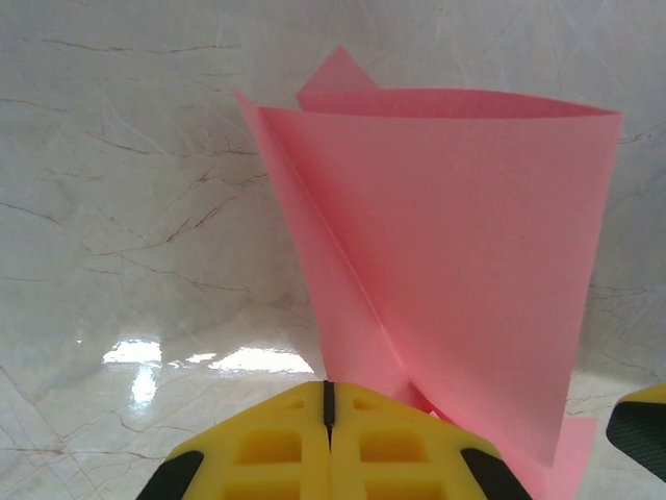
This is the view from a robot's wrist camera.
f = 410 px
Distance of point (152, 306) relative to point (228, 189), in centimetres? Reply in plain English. The estimated distance from point (152, 306) to point (228, 189) is 3.9 cm.
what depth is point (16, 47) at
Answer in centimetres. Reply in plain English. The distance between the lens and point (16, 47) is 9.3 cm.
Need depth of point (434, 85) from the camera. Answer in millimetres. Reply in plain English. Point (434, 85) appears at a camera distance of 115 mm.
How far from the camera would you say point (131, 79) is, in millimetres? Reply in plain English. The camera sees point (131, 79) at a depth of 99 mm.
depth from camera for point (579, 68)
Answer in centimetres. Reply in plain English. In this image, the depth of point (579, 68) is roughly 12.2 cm.
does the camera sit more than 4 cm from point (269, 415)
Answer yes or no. yes
